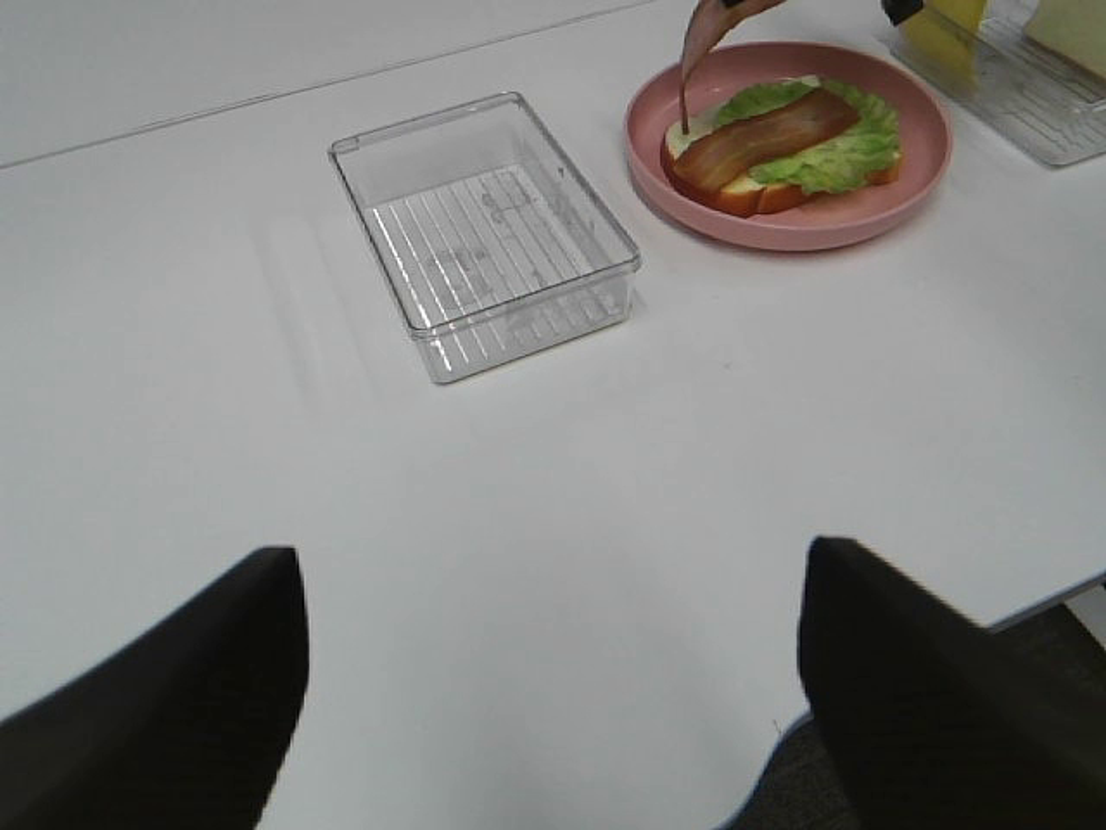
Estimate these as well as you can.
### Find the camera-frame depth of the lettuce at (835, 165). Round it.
Maybe 21 in.

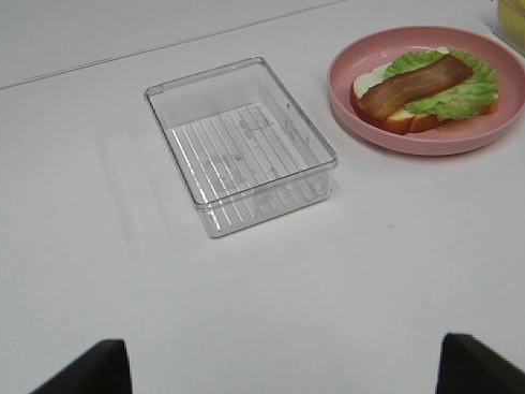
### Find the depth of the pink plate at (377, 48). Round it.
Maybe 25 in.

